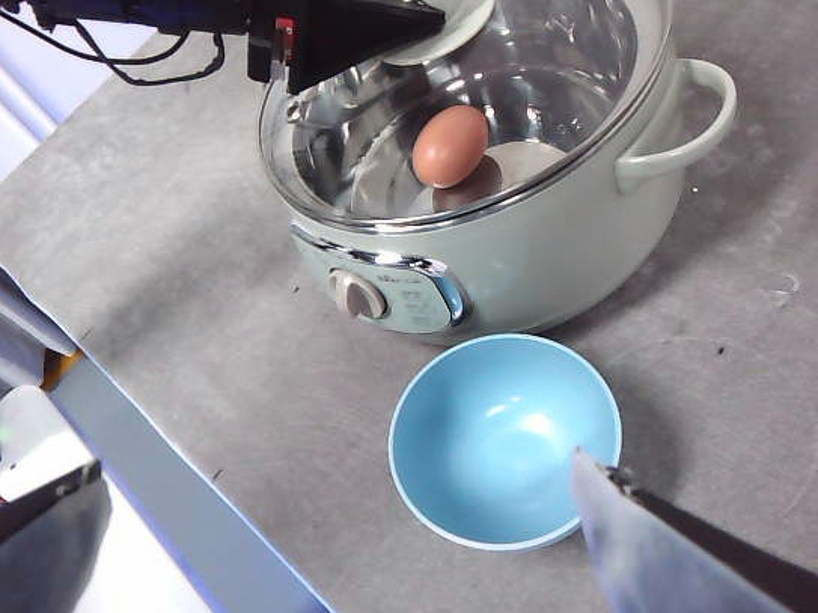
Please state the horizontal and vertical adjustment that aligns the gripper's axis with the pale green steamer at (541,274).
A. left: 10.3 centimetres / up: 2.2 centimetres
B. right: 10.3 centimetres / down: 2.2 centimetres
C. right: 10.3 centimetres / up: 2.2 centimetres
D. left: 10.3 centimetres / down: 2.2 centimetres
B. right: 10.3 centimetres / down: 2.2 centimetres
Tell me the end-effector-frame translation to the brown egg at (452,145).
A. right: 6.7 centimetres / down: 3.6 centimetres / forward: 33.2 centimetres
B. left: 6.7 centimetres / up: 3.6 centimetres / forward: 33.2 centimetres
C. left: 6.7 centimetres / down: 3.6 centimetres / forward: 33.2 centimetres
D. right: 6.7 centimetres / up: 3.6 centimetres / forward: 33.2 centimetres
D. right: 6.7 centimetres / up: 3.6 centimetres / forward: 33.2 centimetres
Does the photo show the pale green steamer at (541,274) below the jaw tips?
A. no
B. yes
A. no
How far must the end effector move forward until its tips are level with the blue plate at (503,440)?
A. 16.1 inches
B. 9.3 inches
B. 9.3 inches
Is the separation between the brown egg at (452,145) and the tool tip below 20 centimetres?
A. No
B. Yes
A. No
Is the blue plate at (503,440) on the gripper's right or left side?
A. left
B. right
B. right
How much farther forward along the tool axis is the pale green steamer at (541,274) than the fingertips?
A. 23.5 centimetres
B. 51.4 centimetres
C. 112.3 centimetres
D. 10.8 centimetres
A. 23.5 centimetres
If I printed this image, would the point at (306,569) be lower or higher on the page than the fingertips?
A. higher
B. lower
B. lower
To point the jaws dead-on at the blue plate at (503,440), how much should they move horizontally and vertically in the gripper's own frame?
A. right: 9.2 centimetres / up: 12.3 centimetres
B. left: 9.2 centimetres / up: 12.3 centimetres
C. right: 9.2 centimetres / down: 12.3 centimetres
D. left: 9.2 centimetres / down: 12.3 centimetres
C. right: 9.2 centimetres / down: 12.3 centimetres
